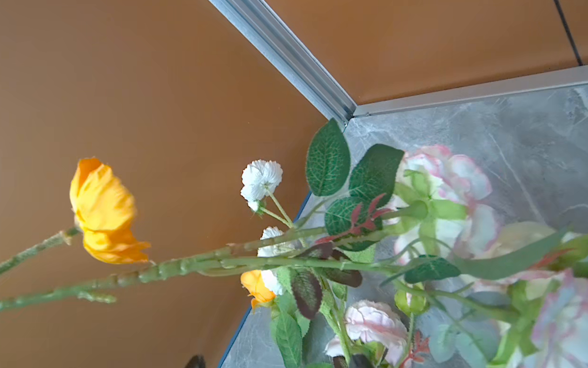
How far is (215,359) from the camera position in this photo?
53.6cm

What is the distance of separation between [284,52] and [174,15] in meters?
0.174

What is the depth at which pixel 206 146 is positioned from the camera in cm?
49.8

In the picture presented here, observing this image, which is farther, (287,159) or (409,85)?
(287,159)

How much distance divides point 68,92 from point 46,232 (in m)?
0.173

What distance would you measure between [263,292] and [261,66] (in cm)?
34.2

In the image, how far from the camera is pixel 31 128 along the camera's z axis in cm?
37.9

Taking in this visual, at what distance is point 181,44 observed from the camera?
0.466 m

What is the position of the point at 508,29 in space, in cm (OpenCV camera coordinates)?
(22.1, -14.9, 34.3)

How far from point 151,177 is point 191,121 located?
0.329 feet

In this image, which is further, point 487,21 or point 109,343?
point 109,343

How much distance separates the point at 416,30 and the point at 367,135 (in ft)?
0.483

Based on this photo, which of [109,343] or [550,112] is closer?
[550,112]

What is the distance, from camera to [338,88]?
22.91 inches

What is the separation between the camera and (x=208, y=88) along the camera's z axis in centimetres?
49.2

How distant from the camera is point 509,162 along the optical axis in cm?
31.4

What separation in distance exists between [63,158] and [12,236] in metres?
0.108

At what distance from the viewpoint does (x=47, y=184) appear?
39.2 centimetres

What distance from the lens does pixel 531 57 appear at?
1.168 feet

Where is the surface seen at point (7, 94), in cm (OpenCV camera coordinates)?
(-34.6, -10.2, 36.4)

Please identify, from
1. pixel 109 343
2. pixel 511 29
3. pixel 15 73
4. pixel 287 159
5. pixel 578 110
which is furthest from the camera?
pixel 287 159

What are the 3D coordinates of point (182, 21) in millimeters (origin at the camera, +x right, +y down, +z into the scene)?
(-167, -225, 464)

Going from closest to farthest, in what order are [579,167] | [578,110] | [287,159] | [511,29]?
1. [579,167]
2. [578,110]
3. [511,29]
4. [287,159]
